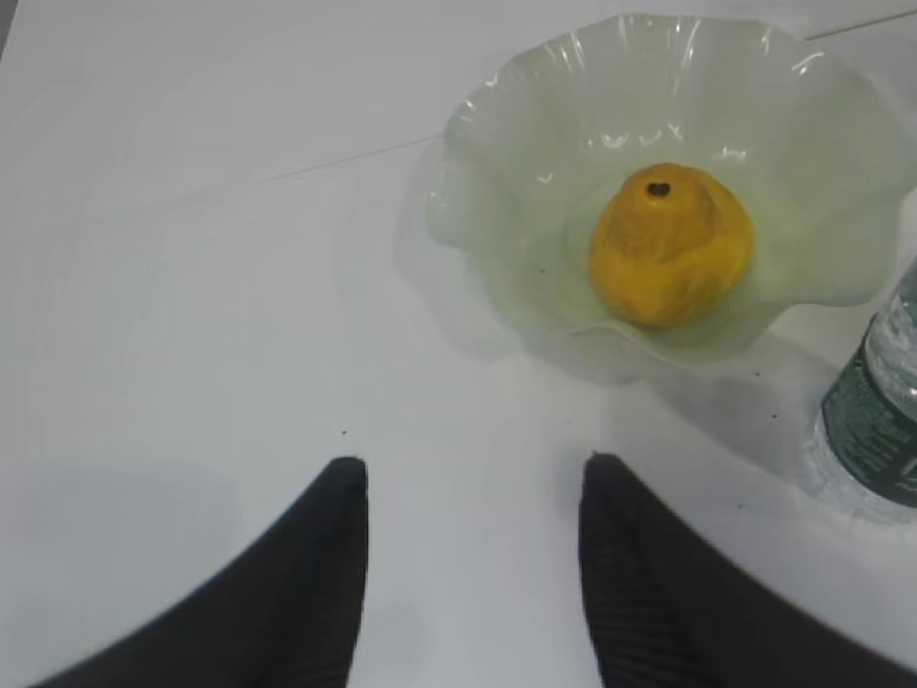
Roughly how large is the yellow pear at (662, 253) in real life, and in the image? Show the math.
Real size ≈ 7.2 cm
Opposite edges: (616, 312), (719, 184)
Size in pixels = √((719 - 616)² + (312 - 184)²) = 164 px
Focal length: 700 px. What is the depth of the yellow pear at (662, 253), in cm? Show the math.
Distance from the camera = focal length × real size / size in pixels = 700 × 7.2 / 164 = 30.7 cm
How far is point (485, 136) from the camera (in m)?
0.377
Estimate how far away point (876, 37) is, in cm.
43.5
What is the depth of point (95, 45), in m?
0.581
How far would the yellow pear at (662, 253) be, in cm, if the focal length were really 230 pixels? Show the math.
Distance from the camera = focal length × real size / size in pixels = 230 × 7.2 / 164 = 10.1 cm
